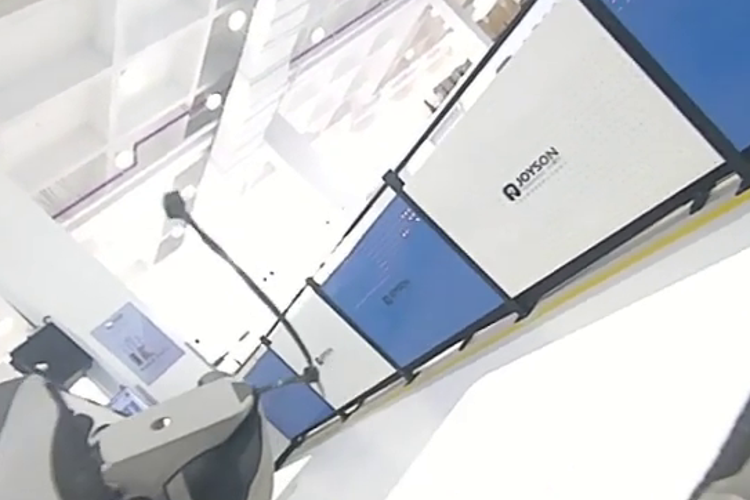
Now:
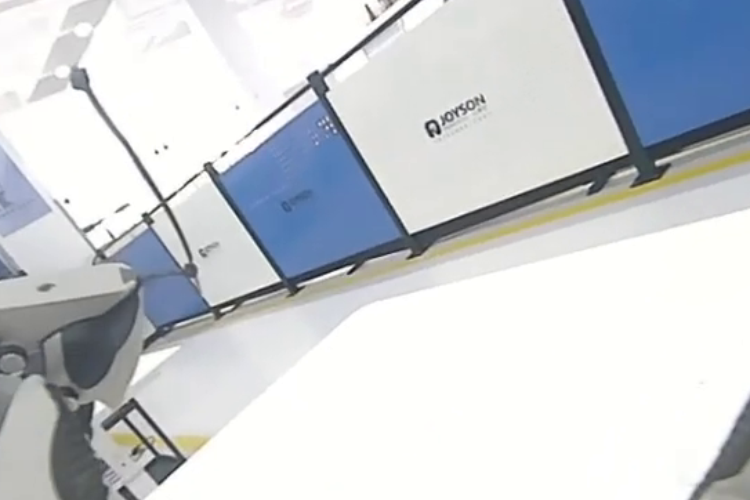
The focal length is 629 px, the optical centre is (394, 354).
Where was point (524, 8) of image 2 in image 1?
[575, 57]
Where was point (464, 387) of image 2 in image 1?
[592, 440]
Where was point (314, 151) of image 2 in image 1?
[403, 242]
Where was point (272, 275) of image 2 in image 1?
[387, 367]
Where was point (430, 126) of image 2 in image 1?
[508, 190]
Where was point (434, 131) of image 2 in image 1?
[514, 194]
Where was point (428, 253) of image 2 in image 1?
[536, 311]
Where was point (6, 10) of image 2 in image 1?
[126, 194]
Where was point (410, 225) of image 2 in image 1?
[511, 289]
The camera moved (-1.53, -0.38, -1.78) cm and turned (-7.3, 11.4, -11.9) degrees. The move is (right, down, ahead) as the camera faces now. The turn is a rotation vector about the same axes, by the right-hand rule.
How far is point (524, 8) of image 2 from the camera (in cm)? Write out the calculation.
Same point in image 1: (575, 57)
Lens distortion: small
Without the rotation = (575, 57) rotated by (7.3, -11.4, 11.9) degrees = (519, 3)
Parallax in x = 519 - 524 = -5 px, too small to triangulate
Estimated depth ~ 230.0 cm
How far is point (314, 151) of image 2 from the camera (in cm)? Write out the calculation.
Same point in image 1: (403, 242)
Lens distortion: small
Without the rotation = (403, 242) rotated by (7.3, -11.4, 11.9) degrees = (308, 146)
Parallax in x = 308 - 314 = -6 px, too small to triangulate
Estimated depth ~ 325.5 cm
